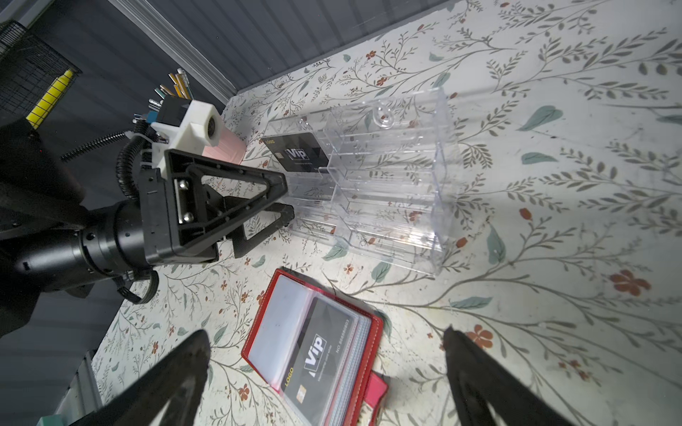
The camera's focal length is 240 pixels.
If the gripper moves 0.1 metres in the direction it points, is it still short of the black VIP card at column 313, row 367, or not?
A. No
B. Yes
A. No
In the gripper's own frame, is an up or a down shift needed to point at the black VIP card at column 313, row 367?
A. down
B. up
A. down
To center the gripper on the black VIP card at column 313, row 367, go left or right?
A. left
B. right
A. left
